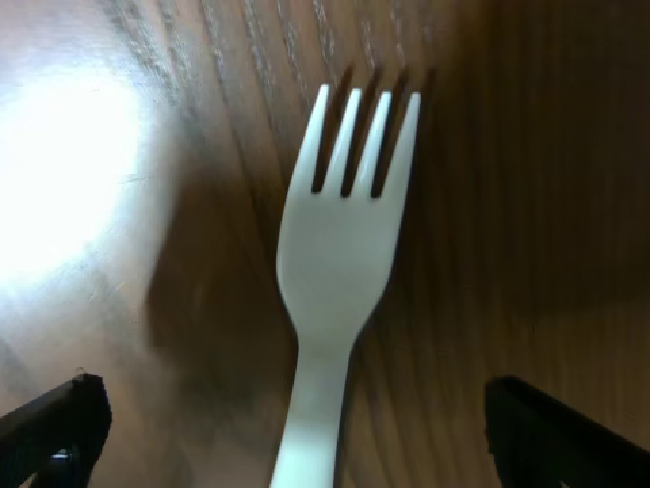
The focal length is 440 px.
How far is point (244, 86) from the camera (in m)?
0.086
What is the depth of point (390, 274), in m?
0.106
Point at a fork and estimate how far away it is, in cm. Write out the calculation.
Pixel: (340, 229)
Endpoints: (278, 277), (379, 296)
Size in the image = sqrt((379 - 278)**2 + (296 - 277)**2) = 103 px
Actual size ~ 2.4 cm
Depth = focal length * actual size / size in the image = 440 * 2.4 / 103 = 10.3 cm
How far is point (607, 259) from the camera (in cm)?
10.7
